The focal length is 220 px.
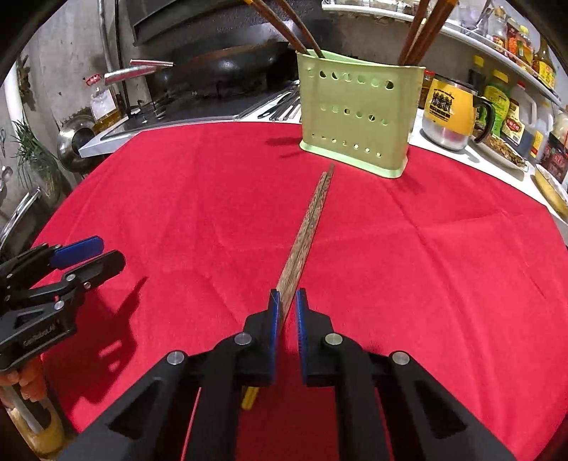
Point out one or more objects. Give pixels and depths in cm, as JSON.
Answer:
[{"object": "red-clothed table", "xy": [444, 248], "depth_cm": 16.1}, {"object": "green perforated plastic holder", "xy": [357, 110], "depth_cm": 19.2}]

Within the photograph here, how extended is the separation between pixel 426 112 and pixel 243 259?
0.399 metres

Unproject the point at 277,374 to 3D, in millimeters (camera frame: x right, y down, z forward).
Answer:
(-5, 79, 114)

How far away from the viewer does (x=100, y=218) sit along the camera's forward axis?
0.226m

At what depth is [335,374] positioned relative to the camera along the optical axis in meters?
0.063

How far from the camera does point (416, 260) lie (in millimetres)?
157

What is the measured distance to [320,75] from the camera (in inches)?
7.19

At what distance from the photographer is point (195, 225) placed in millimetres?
198

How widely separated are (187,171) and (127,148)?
0.302 meters

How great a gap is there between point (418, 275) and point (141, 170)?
398mm

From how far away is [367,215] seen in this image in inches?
7.55

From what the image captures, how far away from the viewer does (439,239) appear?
168 millimetres

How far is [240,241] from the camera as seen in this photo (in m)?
0.181

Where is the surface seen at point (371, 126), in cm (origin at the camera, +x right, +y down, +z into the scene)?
(9.0, -12.3, 19.7)

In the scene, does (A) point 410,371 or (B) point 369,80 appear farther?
(B) point 369,80

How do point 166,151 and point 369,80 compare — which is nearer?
point 369,80

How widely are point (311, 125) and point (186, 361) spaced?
0.877ft

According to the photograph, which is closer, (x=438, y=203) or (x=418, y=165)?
(x=438, y=203)
